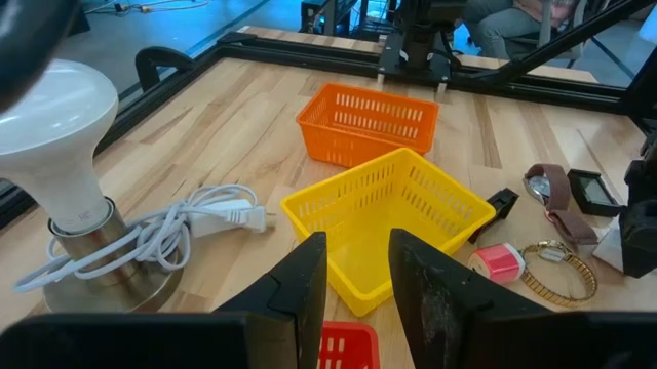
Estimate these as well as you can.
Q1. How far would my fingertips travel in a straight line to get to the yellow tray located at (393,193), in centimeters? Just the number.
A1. 26.1

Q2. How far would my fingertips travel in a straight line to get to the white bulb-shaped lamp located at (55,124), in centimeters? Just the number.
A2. 16.1

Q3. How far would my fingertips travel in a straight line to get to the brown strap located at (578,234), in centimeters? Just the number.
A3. 31.3

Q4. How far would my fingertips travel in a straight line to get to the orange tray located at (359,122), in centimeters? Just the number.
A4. 37.2

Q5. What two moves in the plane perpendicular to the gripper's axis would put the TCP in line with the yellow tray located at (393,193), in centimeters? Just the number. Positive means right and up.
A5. 5.8, -7.4

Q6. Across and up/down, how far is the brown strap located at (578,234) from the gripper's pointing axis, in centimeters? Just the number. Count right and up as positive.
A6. 23.0, -9.6

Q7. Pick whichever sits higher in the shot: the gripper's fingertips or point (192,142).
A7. point (192,142)

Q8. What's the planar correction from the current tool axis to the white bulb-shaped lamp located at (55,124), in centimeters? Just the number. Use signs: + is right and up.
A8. -14.5, 3.0

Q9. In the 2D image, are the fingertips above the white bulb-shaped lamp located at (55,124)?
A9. no

